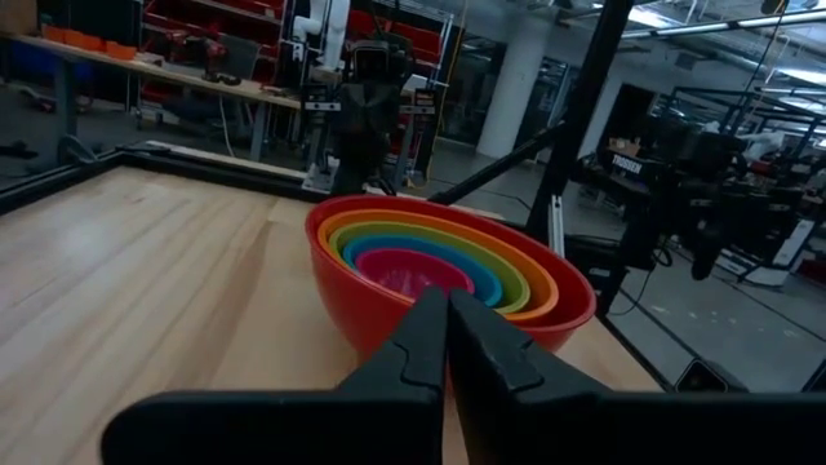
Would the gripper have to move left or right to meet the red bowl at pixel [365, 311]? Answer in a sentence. Horizontally, the red bowl at pixel [365, 311] is offset from the gripper to the left.
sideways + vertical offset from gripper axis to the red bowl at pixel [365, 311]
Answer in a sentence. Aligning the claw with the red bowl at pixel [365, 311] in the tool frame takes 4.5 cm to the left and 9.1 cm down.
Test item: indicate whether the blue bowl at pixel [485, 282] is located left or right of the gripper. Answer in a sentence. In this image, the blue bowl at pixel [485, 282] sits on the gripper's right.
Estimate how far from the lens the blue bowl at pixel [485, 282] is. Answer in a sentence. The camera sees the blue bowl at pixel [485, 282] at a depth of 41.2 cm.
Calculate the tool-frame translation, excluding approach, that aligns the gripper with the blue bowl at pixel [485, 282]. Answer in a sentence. The alignment correction needed for the blue bowl at pixel [485, 282] in the gripper's frame is 5.8 cm to the right and 12.8 cm down.
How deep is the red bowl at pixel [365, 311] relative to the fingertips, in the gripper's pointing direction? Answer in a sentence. For the fingertips to be even with the red bowl at pixel [365, 311], the arm must advance 15.5 cm.
